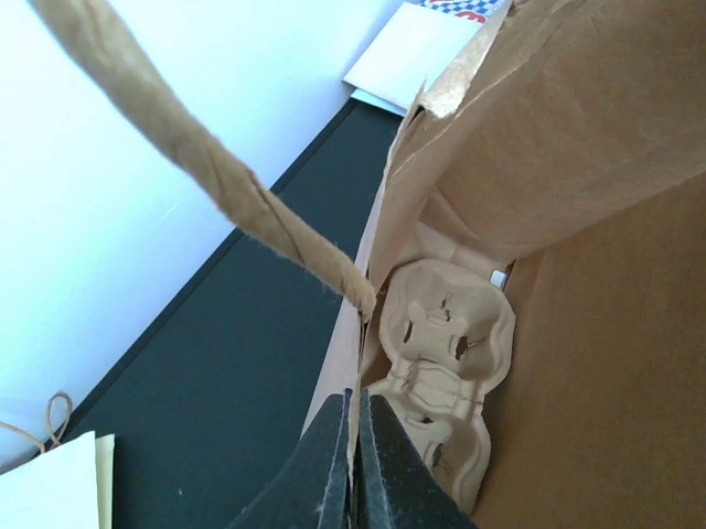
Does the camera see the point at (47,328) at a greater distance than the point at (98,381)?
No.

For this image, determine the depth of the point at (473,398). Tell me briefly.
The depth is 28.3 cm.

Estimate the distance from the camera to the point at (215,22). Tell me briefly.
Maybe 47.8 cm.

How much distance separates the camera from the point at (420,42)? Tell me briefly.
It's about 59.7 cm away.

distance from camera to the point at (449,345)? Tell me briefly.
Roughly 31.3 cm.

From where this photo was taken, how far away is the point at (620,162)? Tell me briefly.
Estimated at 20.6 cm.

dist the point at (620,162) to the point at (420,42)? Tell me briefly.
Around 47.3 cm, point to point.

